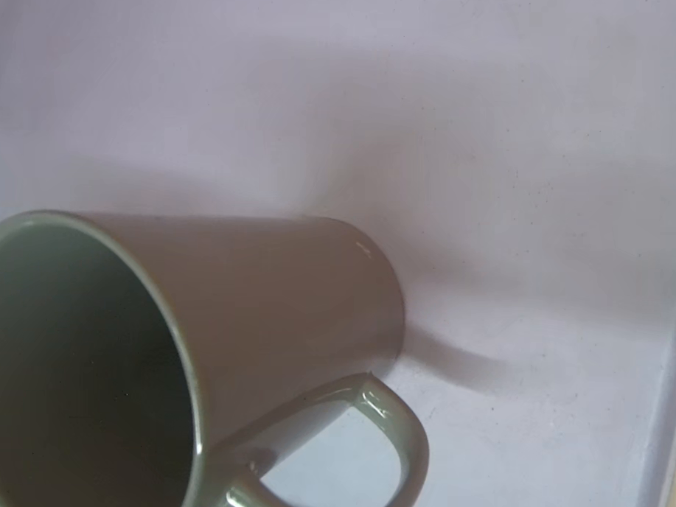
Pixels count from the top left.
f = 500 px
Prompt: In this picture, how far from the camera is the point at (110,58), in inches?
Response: 10.9 in

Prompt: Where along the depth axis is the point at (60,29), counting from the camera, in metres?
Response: 0.291 m

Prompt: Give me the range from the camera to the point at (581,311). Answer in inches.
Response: 6.7 in

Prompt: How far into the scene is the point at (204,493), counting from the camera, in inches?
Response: 4.4 in

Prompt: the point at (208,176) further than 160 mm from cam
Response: yes

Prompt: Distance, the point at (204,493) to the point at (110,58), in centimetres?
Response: 22.5 cm

